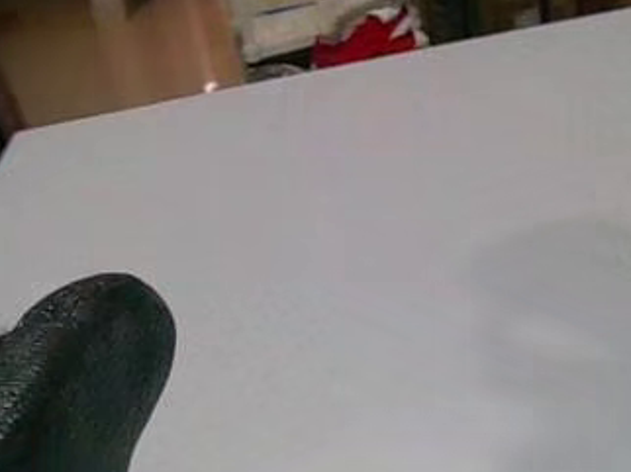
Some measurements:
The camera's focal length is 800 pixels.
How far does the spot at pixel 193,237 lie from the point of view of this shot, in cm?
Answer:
Roughly 45.5cm
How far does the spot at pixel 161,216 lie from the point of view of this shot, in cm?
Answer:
Roughly 48.5cm
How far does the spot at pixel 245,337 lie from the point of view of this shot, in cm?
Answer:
Roughly 36.5cm
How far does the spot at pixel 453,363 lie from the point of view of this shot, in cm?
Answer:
Roughly 32.4cm
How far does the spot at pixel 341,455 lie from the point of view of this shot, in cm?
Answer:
Roughly 29.3cm
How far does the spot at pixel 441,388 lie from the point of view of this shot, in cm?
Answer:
Roughly 31.3cm
